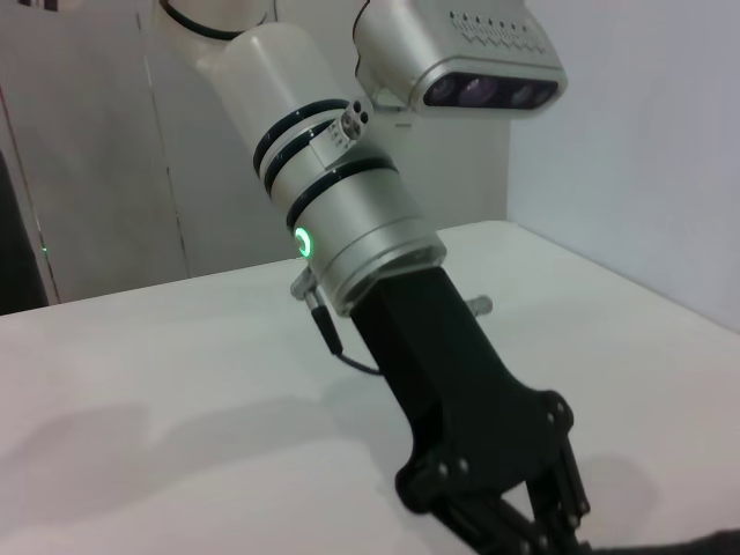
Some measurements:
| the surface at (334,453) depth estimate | 44.3 centimetres |
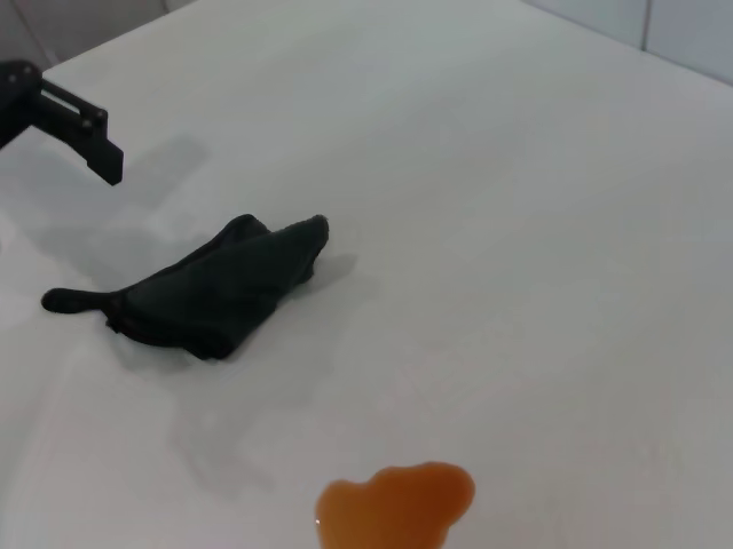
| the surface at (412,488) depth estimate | 32.0 centimetres |
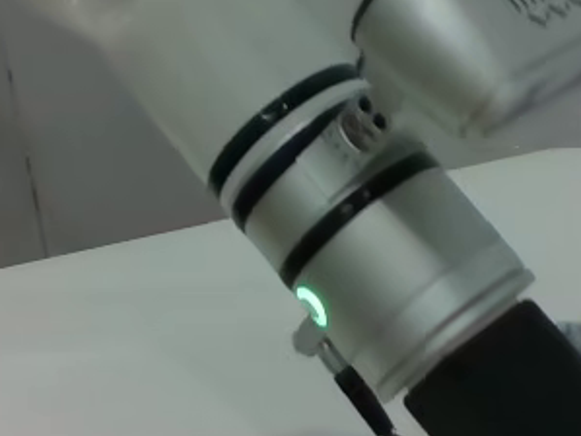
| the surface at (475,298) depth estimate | 30.7 centimetres |
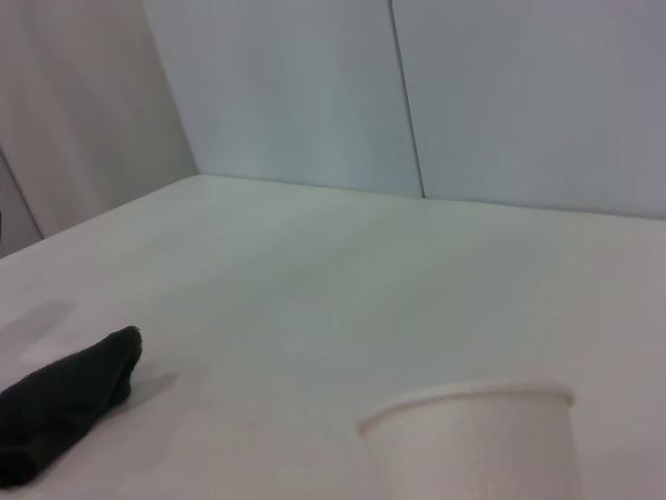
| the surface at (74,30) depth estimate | 116.2 centimetres |
